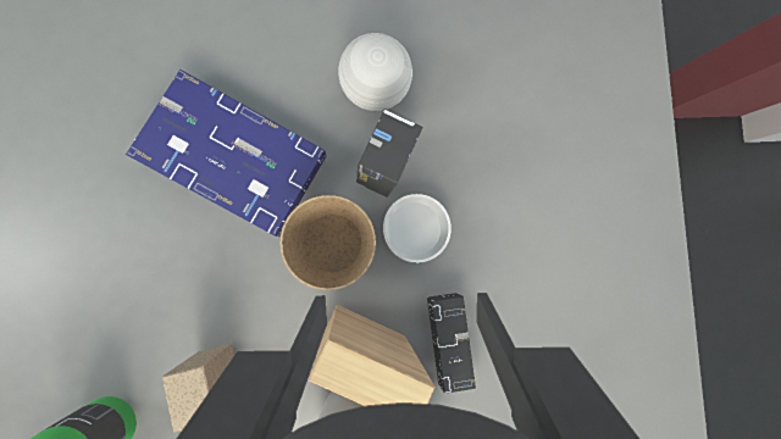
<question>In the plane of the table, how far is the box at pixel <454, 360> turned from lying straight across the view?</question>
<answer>83°</answer>
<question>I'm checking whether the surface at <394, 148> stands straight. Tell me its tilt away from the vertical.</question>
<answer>90°</answer>
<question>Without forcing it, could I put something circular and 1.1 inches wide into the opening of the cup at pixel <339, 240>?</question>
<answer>yes</answer>
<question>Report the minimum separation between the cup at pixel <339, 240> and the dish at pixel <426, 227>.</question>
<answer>0.6 inches</answer>
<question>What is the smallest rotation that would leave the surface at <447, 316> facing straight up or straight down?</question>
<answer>0°</answer>
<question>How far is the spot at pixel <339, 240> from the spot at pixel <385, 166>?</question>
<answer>3.6 inches</answer>
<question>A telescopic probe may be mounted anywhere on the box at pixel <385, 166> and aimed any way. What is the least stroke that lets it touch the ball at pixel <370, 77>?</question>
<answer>0.6 inches</answer>
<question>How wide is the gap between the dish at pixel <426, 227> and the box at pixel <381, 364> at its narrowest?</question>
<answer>2.2 inches</answer>
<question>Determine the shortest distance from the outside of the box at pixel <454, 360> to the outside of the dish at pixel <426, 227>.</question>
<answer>1.2 inches</answer>
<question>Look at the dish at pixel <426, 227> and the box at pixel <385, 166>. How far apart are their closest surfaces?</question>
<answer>0.3 inches</answer>
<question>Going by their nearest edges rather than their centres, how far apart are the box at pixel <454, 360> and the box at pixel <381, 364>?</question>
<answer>0.9 inches</answer>
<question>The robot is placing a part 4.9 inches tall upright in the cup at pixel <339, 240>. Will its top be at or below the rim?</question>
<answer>no</answer>
